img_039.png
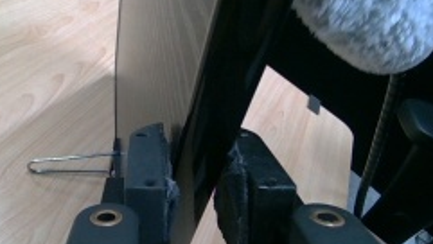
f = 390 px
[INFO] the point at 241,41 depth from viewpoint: 7.1 cm.
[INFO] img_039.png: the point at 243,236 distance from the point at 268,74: 57.3 cm.
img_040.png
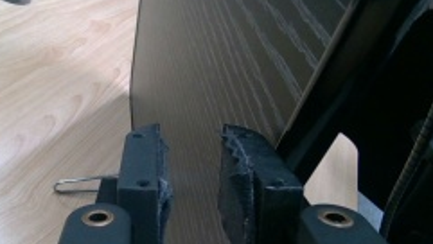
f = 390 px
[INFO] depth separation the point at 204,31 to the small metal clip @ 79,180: 13.8 cm.
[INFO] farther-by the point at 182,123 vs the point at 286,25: 11.6 cm.
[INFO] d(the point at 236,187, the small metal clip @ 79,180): 25.6 cm.
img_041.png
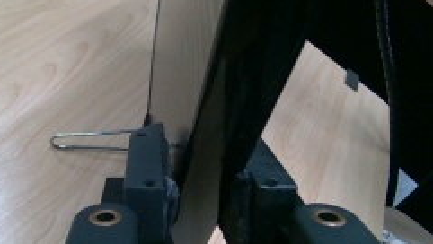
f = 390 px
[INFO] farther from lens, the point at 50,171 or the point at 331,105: The point at 331,105.
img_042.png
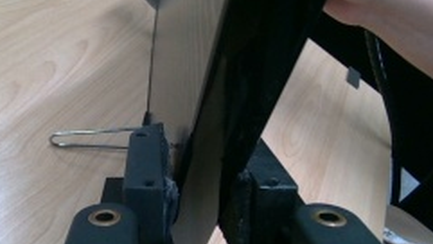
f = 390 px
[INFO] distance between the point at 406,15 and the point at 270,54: 38.8 cm.
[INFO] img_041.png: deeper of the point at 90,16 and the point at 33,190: The point at 90,16.
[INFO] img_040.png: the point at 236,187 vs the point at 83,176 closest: The point at 236,187.
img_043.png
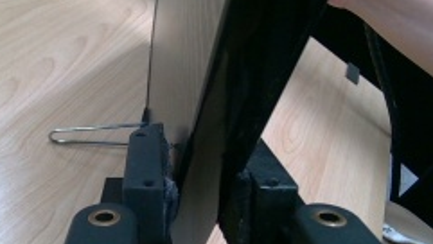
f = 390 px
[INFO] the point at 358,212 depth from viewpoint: 41.9 cm.
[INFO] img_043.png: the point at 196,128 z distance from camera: 8.0 cm.
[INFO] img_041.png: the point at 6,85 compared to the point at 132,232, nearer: The point at 132,232.
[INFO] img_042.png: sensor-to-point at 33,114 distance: 27.8 cm.
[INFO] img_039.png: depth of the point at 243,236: 7.9 cm.
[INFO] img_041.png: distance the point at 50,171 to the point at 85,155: 3.1 cm.
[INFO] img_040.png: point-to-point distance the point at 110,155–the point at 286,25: 29.6 cm.
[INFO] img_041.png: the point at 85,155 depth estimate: 28.2 cm.
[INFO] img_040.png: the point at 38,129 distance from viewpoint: 32.7 cm.
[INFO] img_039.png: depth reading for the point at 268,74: 64.0 cm.
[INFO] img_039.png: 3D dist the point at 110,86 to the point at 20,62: 9.4 cm.
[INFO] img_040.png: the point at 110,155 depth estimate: 35.6 cm.
